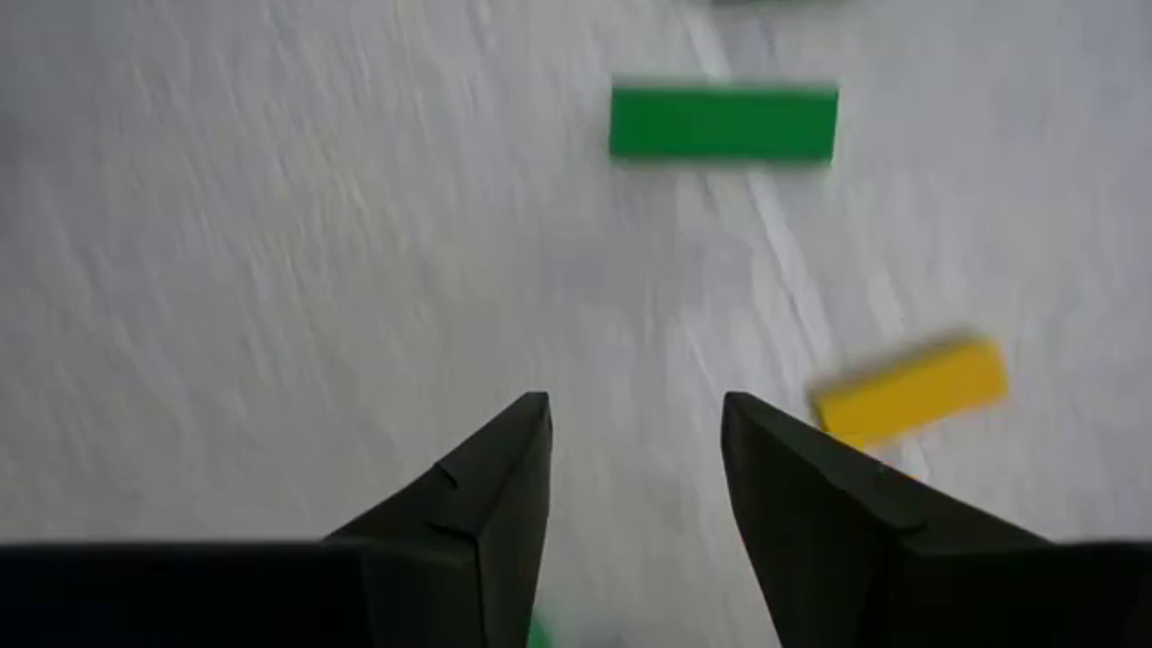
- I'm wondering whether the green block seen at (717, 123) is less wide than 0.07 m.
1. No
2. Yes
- 2. Yes
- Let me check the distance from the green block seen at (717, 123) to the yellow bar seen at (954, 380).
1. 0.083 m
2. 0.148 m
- 2. 0.148 m
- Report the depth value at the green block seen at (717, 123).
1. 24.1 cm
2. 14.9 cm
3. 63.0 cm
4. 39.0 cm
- 1. 24.1 cm
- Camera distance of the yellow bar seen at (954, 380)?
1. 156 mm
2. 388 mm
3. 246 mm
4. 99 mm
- 3. 246 mm
